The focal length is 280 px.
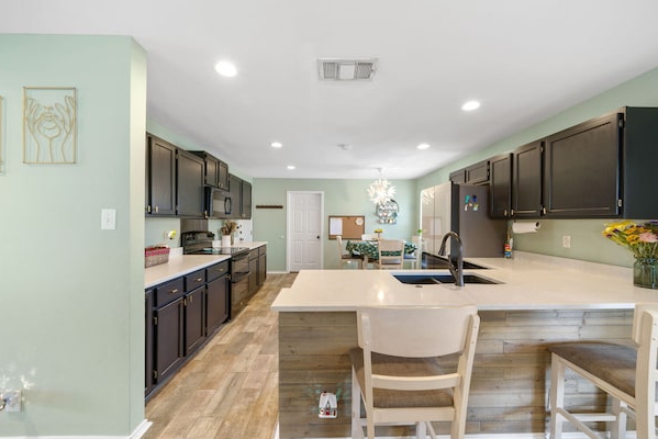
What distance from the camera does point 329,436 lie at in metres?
1.66

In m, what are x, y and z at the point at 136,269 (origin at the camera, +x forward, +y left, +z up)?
(1.74, 1.17, -0.31)

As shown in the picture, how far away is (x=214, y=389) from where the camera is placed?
2270 mm

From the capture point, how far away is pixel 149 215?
8.30ft

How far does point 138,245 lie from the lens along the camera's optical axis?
1.76 m

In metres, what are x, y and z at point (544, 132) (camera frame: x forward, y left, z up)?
(2.87, -2.27, 0.92)

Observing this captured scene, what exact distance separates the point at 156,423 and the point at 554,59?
11.6ft

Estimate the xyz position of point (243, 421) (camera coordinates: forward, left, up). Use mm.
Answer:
(1889, 569, -1355)

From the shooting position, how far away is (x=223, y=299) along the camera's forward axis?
3497 millimetres

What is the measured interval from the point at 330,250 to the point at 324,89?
513cm

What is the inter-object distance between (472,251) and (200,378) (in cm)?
313

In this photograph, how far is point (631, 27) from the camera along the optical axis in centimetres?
147

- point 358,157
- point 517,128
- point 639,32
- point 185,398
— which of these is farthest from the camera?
point 358,157

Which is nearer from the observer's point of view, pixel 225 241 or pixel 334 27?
pixel 334 27

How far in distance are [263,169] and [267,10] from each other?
4.56 m

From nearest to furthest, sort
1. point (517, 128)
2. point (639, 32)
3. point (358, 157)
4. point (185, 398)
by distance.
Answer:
1. point (639, 32)
2. point (185, 398)
3. point (517, 128)
4. point (358, 157)

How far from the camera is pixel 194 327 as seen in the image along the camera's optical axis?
2.72 meters

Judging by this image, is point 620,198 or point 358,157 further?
point 358,157

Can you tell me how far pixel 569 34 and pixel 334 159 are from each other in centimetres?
350

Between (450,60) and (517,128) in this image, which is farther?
(517,128)

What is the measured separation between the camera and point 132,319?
1.70m

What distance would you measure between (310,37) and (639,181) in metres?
2.29

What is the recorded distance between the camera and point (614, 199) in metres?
1.78
